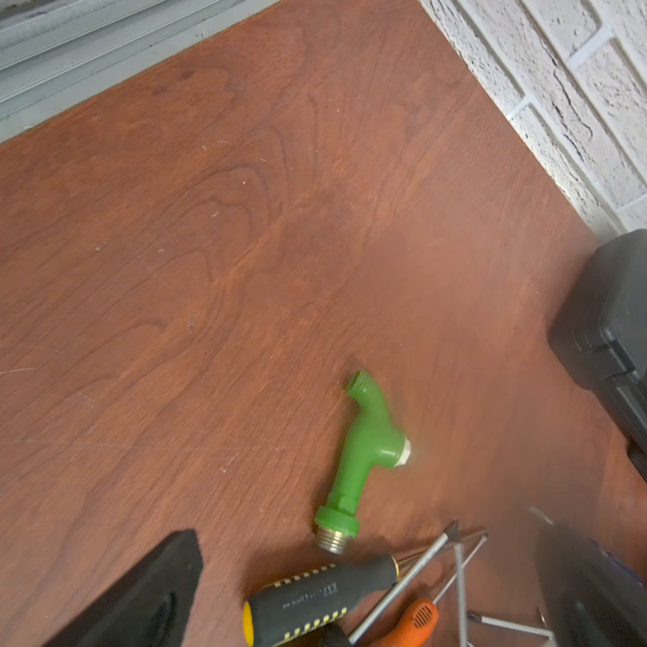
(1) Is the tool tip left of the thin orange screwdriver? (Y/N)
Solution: Y
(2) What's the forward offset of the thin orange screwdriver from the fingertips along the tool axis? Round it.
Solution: About 7 centimetres.
